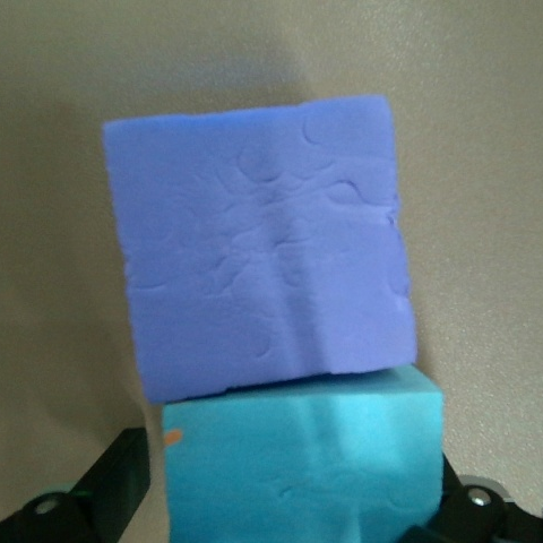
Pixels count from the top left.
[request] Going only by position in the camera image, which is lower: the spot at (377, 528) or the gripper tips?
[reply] The spot at (377, 528)
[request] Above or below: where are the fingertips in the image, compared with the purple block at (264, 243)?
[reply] Below
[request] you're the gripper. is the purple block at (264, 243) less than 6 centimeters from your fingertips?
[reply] No
